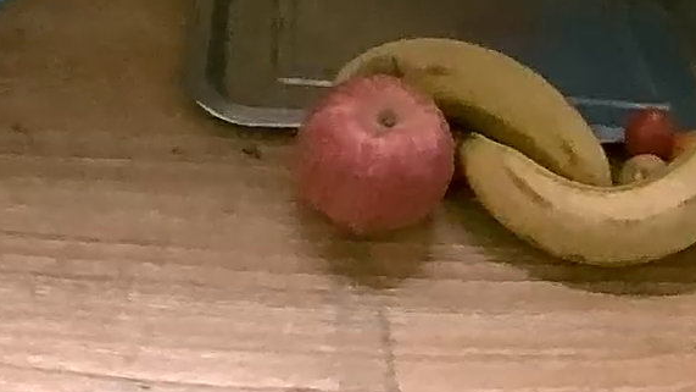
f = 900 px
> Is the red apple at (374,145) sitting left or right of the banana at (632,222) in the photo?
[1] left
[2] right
[1]
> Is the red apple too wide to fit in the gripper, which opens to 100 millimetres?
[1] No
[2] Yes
[1]
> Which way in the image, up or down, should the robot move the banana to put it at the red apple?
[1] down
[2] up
[2]
